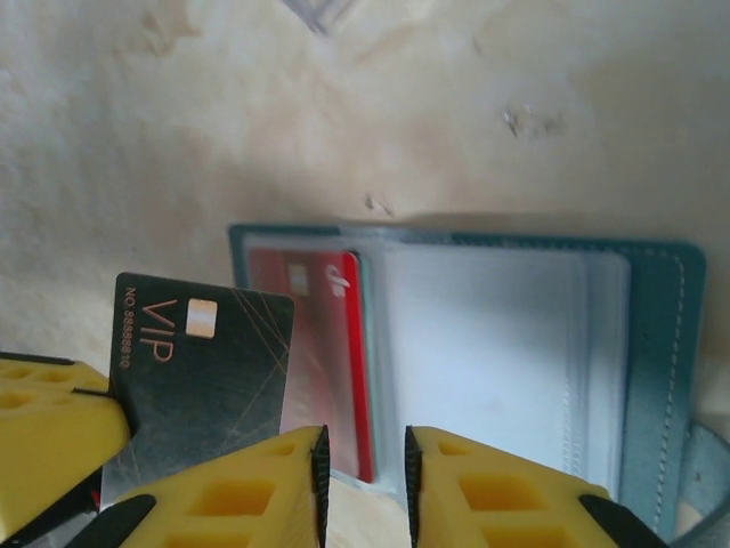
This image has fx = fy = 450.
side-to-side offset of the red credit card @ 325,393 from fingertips 0.015 m left or so.
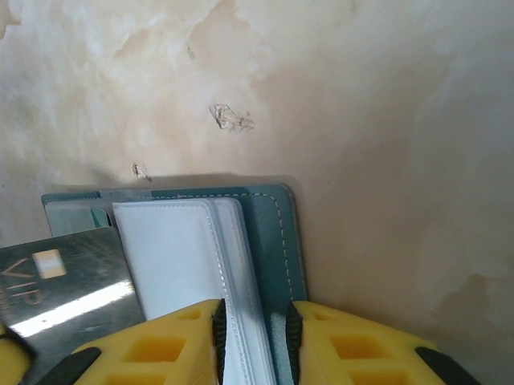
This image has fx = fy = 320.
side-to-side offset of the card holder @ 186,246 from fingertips 0.024 m left or so.
